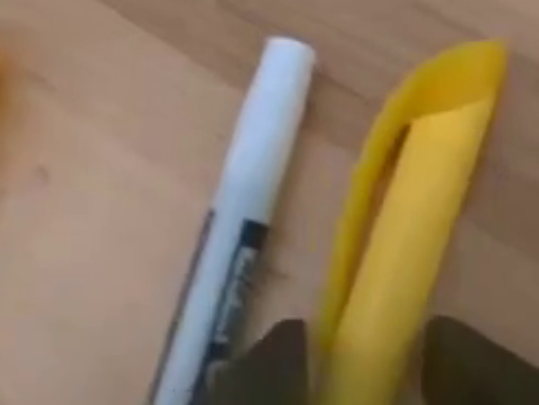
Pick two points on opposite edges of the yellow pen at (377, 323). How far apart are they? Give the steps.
Actual size ≈ 1.4 cm
Edge pixels: (320, 305), (417, 337)
Apparent size = √((417 − 320)² + (337 − 305)²) = 102 px
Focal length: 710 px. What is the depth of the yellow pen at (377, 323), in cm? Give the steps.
Distance = focal length × actual size ÷ apparent size = 710 × 1.4 ÷ 102 = 9.7 cm
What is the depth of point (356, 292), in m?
0.10
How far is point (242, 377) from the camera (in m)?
0.08
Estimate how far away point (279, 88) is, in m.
0.10
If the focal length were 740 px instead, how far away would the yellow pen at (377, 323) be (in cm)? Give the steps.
Distance = focal length × actual size ÷ apparent size = 740 × 1.4 ÷ 102 = 10.2 cm
